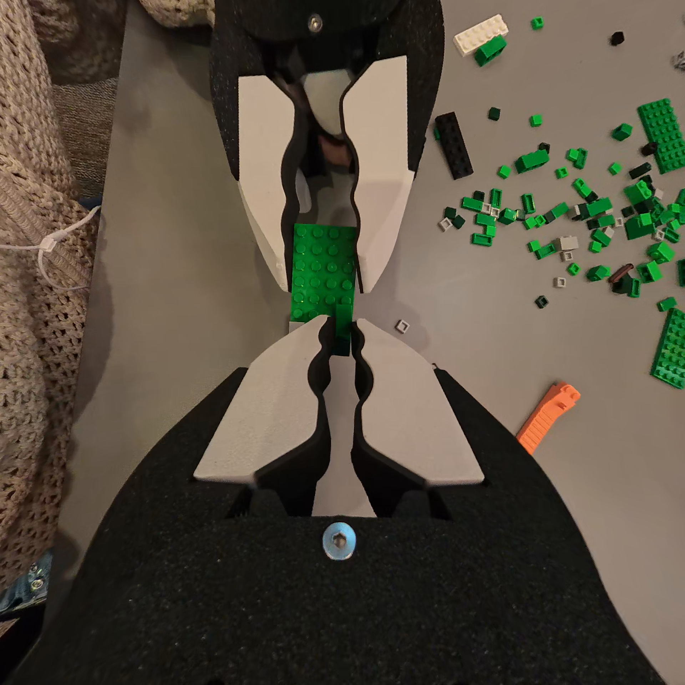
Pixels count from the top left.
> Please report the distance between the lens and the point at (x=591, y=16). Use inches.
About 10.1 in.
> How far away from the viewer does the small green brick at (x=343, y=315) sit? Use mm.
About 145 mm.
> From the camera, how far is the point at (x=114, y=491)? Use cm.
About 18.0 cm.
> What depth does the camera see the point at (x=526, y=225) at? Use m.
About 0.235 m.
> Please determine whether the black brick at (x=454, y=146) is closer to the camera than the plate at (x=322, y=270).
No.
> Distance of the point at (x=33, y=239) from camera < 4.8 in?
No.
